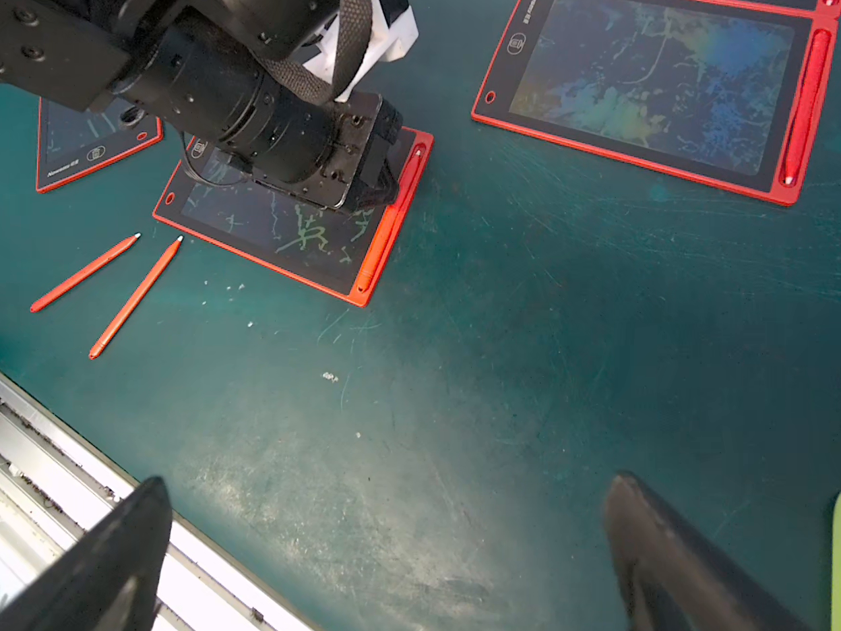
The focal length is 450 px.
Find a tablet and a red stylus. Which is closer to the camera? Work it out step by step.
Tablet: at (82, 141), depth ≈ 47.0 cm
Red stylus: at (100, 262), depth ≈ 41.2 cm
Comparison: 41.2 < 47.0
Answer: red stylus
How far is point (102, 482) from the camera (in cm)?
34.7
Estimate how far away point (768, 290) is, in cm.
28.6
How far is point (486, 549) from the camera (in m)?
0.28
